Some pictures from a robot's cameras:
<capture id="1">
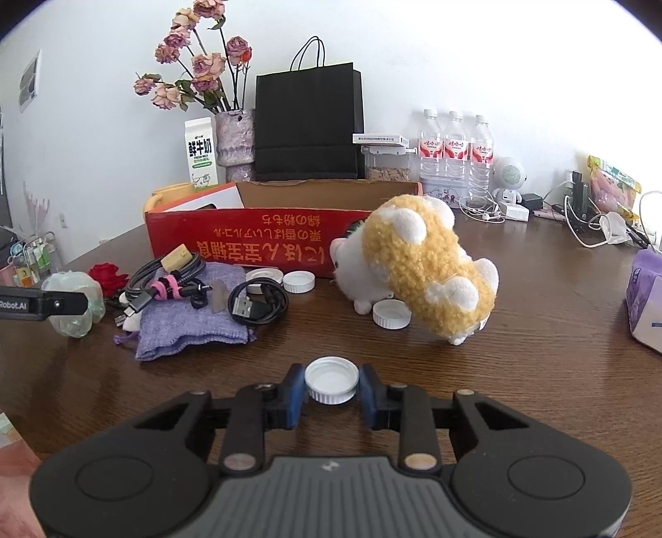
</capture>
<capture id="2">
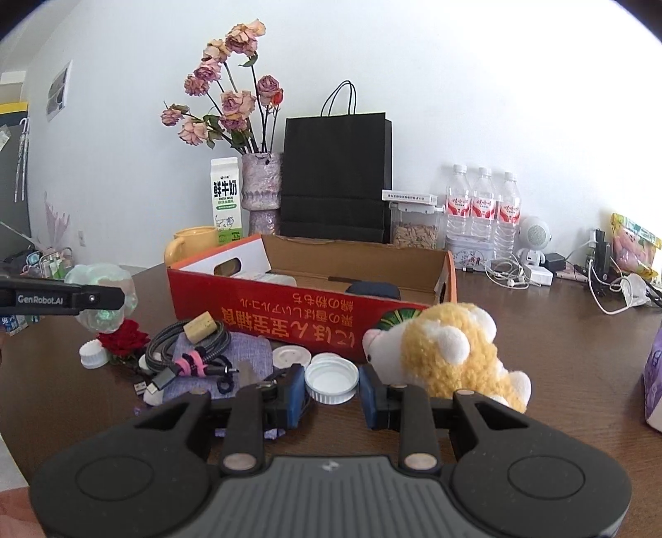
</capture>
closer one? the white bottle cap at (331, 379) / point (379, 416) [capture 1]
Point (379, 416)
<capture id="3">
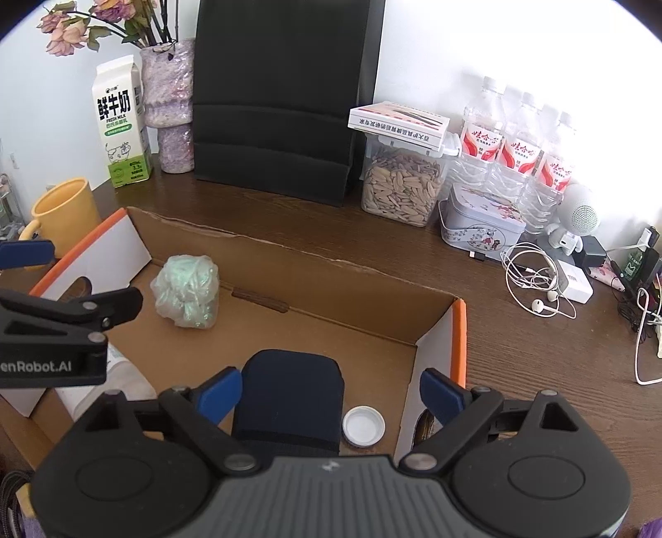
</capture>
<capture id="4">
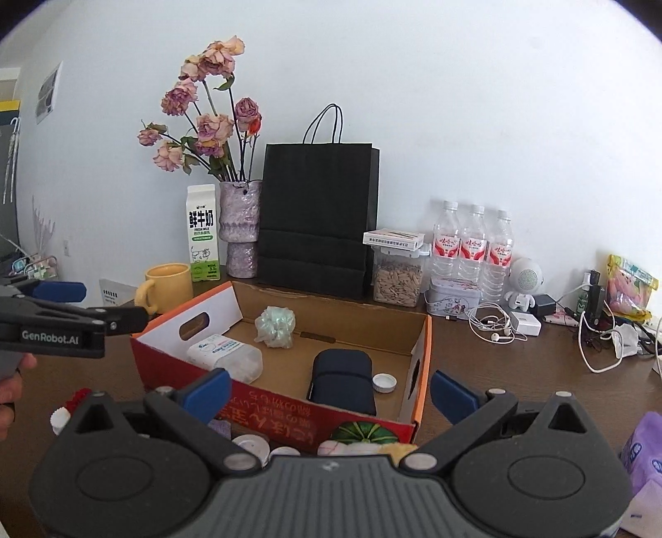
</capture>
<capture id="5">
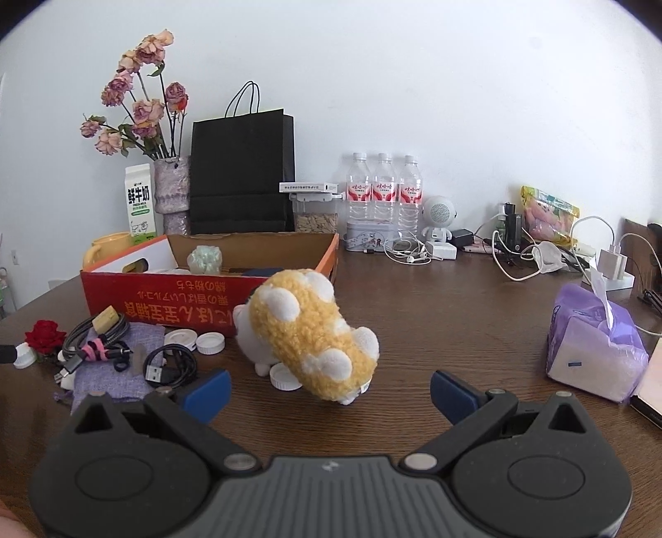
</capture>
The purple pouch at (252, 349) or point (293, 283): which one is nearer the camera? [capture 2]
The purple pouch at (252, 349)
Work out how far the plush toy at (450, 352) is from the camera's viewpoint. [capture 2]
0.159 m
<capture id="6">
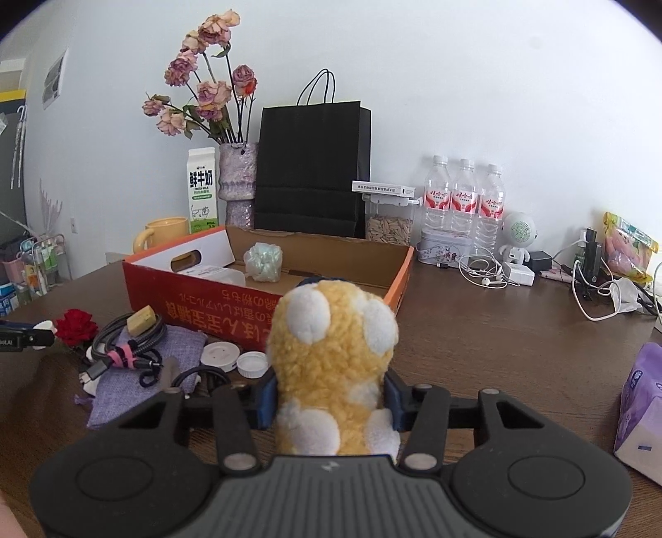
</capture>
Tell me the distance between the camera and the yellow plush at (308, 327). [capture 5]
0.196 m
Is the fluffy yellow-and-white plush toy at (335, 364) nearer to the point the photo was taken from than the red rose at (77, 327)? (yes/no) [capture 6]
Yes
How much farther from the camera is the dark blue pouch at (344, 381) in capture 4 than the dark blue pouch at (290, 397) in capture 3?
0.140 m
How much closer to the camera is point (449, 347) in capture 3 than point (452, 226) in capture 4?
0.441 m
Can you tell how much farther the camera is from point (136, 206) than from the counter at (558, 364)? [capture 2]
0.765 m
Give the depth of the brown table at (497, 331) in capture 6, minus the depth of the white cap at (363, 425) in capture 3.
0.151 m
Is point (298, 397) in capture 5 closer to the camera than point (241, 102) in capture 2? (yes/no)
Yes
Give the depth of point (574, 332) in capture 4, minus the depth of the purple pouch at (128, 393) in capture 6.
0.333 m
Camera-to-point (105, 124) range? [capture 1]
0.847 m
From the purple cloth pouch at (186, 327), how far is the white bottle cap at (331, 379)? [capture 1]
0.121 m
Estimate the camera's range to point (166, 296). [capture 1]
0.239 m
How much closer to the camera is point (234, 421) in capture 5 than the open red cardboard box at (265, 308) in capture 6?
0.057 m
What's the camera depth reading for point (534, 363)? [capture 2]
0.282 m
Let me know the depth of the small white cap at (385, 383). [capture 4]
0.366 m
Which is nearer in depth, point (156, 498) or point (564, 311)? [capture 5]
Point (156, 498)
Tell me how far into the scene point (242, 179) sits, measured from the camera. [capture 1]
0.731 m
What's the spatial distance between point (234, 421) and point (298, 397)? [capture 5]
0.054 m
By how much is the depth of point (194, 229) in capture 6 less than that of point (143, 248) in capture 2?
0.384 m
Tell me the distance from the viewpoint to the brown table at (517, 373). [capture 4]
0.403 m
